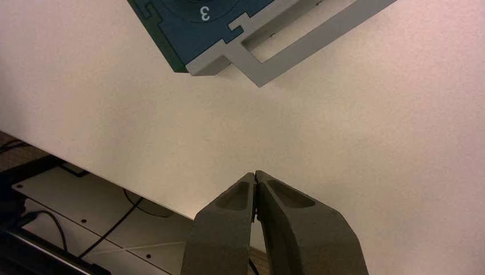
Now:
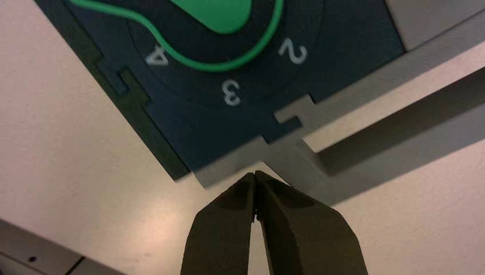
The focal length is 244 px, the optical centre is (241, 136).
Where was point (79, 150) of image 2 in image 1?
[127, 99]
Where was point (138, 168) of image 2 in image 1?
[169, 109]
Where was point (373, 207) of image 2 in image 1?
[346, 124]
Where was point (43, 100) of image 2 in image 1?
[104, 64]
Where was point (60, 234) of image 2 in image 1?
[112, 172]
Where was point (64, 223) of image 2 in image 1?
[115, 162]
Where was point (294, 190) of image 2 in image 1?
on the gripper
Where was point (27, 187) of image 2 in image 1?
[89, 134]
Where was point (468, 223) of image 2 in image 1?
[423, 130]
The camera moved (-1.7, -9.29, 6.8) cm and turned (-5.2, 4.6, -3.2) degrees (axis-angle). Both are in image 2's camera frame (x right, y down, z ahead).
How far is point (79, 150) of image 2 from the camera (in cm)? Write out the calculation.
Match in image 1: (127, 99)
Lens distortion: small
Corrected for the turn = (127, 99) rotated by (5.2, -4.6, 3.2) degrees = (103, 67)
Disparity in y = 67 - 150 = -83 px
Pixels from centre = 67 - 136 = -69 px
Depth = (focal length * move down - pixels from centre * move ahead) / disparity = (244 * (-9.29) - (-69) * 6.8) / (-83) = (-2266.76 - (-469.2)) / (-83) = -1797.56 / (-83) = 21.7 cm
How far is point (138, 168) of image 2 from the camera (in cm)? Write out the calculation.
Match in image 1: (169, 109)
Lens distortion: small
Corrected for the turn = (169, 109) rotated by (5.2, -4.6, 3.2) degrees = (148, 80)
Disparity in y = 80 - 168 = -88 px
Pixels from centre = 80 - 136 = -56 px
Depth = (focal length * move down - pixels from centre * move ahead) / disparity = (244 * (-9.29) - (-56) * 6.8) / (-88) = (-2266.76 - (-380.8)) / (-88) = -1885.96 / (-88) = 21.4 cm
